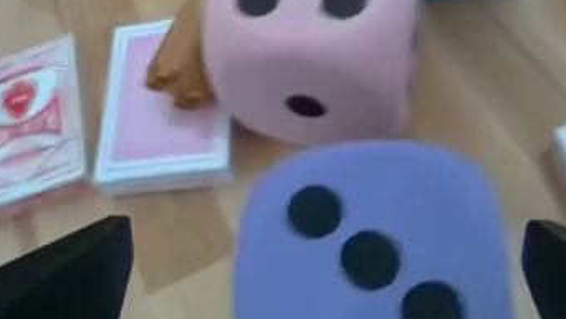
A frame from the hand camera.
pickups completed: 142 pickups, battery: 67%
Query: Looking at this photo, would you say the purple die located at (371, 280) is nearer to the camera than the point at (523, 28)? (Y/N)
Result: Y.
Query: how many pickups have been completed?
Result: 142 pickups
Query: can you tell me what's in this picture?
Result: a couple of big soft-looking dice, card boxes and some brown sticks sit on a wooden surface, with dark gripper fingers at the edges.
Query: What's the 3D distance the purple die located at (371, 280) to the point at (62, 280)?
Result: roughly 9.2 centimeters
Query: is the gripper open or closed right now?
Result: it's open
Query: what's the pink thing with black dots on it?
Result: it's a big pink die with rounded corners.
